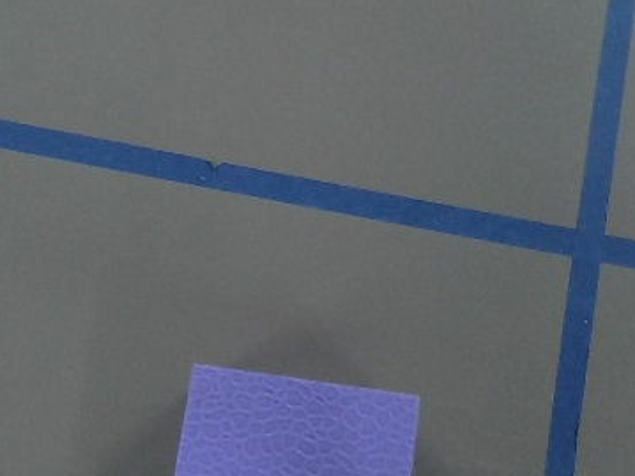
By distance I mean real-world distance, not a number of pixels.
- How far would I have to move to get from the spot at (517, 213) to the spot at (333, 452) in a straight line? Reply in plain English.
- roughly 12.3 centimetres
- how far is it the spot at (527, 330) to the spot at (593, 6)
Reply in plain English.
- Roughly 12.2 centimetres in a straight line.
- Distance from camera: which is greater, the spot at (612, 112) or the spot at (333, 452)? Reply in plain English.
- The spot at (612, 112) is the farther one.
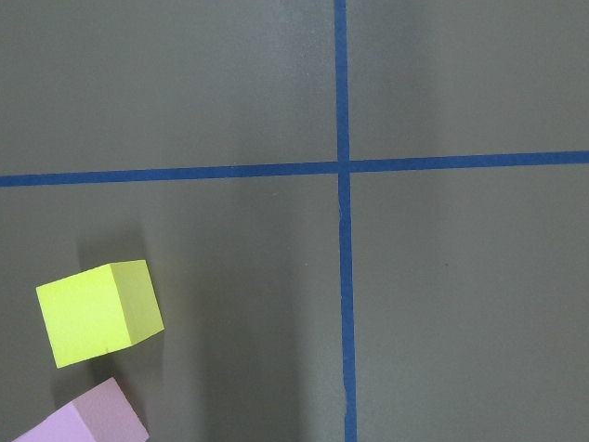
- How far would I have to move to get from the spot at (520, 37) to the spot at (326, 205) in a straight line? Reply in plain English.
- roughly 21.0 centimetres
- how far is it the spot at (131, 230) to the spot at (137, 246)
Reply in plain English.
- Roughly 1.5 centimetres in a straight line.
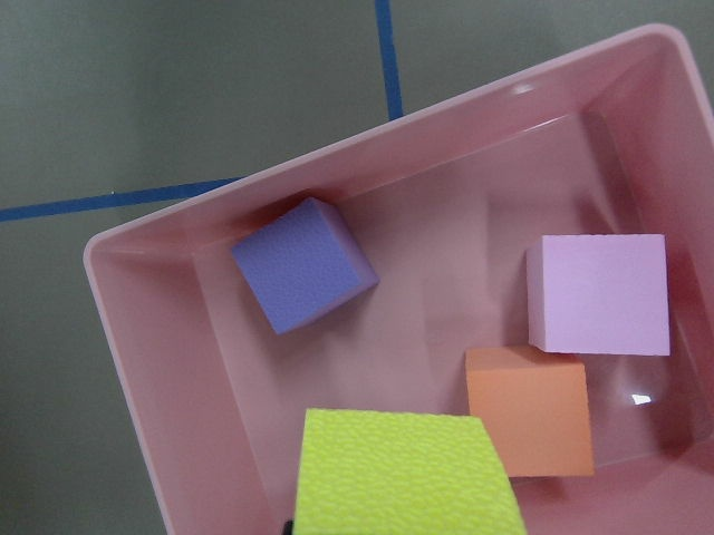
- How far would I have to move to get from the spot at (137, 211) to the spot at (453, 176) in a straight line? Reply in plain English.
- roughly 23.9 centimetres
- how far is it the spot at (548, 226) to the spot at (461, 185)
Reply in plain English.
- Roughly 6.2 centimetres in a straight line.
